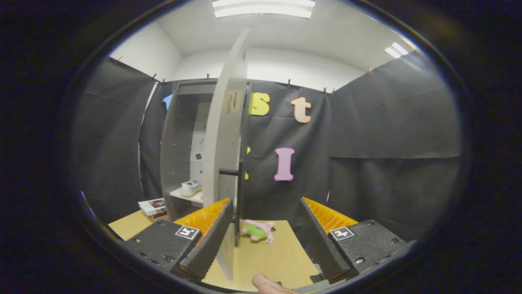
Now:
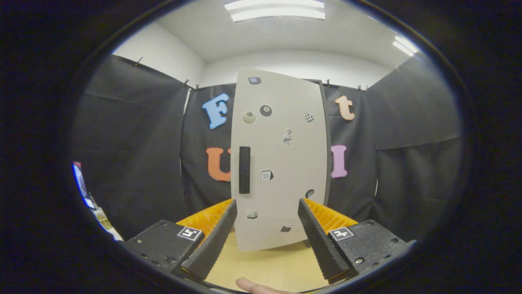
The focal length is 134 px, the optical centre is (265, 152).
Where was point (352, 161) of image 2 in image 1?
[302, 165]
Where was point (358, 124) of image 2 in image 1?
[313, 128]
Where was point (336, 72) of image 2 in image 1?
[303, 72]
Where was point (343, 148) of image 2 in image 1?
[291, 151]
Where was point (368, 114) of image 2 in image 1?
[328, 119]
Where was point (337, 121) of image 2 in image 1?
[289, 123]
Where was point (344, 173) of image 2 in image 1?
[289, 177]
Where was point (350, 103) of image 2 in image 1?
[308, 105]
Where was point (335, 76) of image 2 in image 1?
[299, 77]
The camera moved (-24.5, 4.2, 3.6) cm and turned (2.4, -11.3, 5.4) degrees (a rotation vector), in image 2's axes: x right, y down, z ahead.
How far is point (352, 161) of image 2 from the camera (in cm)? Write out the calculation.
Same point in image 1: (302, 165)
Lens distortion: too large to triangulate
Depth ≈ 100.2 cm
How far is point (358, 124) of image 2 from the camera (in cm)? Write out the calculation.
Same point in image 1: (313, 128)
Lens distortion: too large to triangulate
Depth ≈ 99.7 cm
